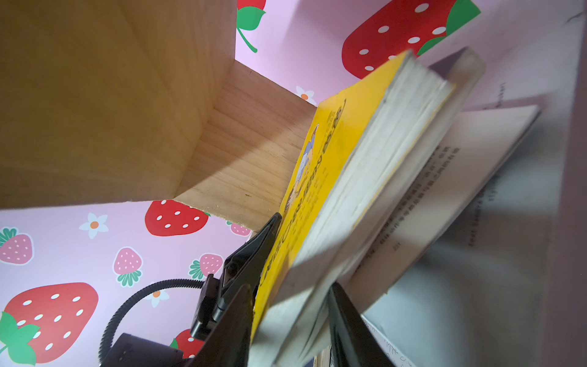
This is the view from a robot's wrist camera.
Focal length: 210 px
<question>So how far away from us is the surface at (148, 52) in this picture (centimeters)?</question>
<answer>about 10.0 cm</answer>
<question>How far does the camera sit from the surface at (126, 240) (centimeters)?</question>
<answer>about 57.7 cm</answer>
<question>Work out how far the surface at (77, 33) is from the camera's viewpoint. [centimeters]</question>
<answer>about 6.3 cm</answer>
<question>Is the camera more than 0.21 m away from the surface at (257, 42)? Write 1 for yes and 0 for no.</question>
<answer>1</answer>
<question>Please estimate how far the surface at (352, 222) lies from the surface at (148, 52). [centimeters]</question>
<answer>about 12.1 cm</answer>
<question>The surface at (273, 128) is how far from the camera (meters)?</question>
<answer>about 0.306 m</answer>
